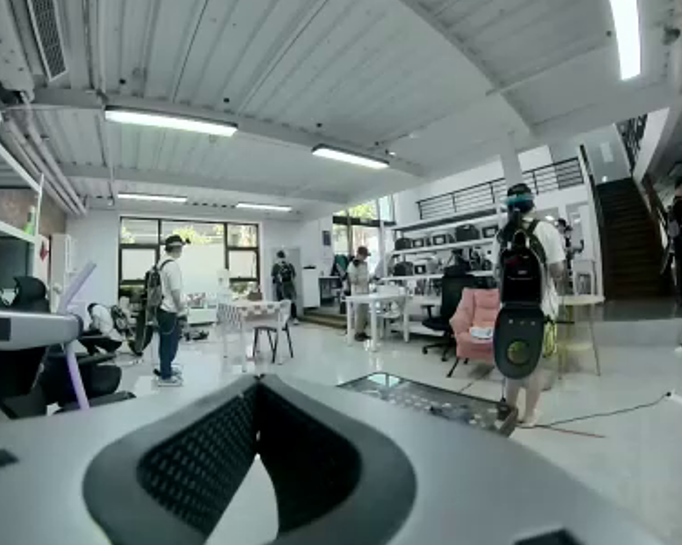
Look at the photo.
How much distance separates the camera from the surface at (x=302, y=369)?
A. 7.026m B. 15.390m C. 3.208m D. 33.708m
C.
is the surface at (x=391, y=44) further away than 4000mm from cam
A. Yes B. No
B.
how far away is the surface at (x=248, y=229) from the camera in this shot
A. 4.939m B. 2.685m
A.
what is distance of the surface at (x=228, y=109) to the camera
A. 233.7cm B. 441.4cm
A.
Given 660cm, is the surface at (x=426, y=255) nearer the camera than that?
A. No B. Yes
B.
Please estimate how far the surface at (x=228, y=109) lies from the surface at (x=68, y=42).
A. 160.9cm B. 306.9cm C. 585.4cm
A.
